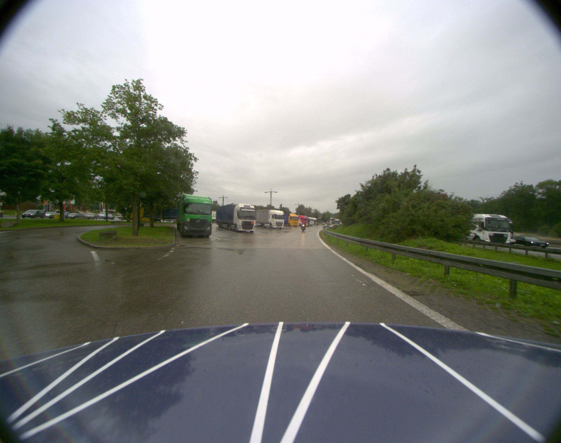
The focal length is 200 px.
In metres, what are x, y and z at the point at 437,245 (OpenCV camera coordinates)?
(7.10, 0.99, 8.99)

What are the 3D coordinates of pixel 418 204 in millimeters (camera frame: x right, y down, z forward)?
(7852, -1087, 11267)

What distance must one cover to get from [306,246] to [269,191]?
4270 centimetres

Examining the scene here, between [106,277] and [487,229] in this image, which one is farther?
[487,229]

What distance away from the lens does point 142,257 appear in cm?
908

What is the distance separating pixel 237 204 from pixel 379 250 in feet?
77.9

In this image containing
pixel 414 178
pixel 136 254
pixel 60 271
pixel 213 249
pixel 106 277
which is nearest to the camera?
pixel 106 277

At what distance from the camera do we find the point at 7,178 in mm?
20326

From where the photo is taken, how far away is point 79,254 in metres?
9.21

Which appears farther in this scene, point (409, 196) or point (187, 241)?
point (187, 241)

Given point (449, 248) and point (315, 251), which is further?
point (315, 251)

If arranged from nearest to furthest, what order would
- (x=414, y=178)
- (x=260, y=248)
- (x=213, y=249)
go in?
(x=213, y=249) < (x=260, y=248) < (x=414, y=178)

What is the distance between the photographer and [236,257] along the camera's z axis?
9.07m

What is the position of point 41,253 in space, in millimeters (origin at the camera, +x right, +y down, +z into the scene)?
(-11477, 1422, 9425)

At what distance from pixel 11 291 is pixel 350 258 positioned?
1055cm

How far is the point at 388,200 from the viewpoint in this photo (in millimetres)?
13249

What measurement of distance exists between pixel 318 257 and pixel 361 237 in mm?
10276

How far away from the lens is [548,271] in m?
10.2

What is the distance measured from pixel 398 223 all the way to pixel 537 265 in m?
9.03

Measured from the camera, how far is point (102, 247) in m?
10.4

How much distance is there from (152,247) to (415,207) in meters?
14.9

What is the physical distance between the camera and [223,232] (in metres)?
25.0

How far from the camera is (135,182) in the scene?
12817 millimetres
